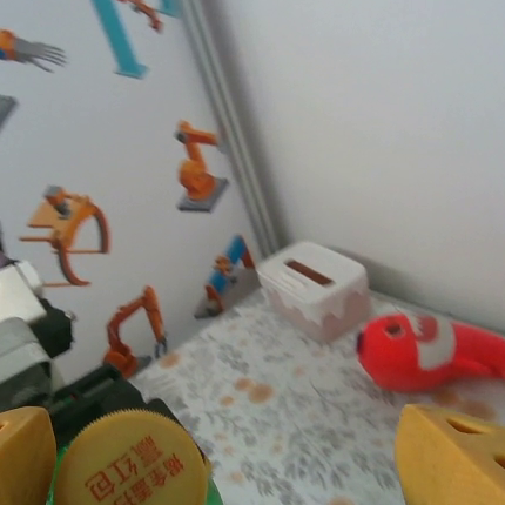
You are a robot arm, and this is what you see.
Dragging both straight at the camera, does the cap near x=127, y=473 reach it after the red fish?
No.
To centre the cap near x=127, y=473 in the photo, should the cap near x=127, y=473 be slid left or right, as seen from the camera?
Right.
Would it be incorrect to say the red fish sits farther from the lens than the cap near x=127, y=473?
No.
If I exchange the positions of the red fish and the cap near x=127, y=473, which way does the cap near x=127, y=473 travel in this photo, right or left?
Right.
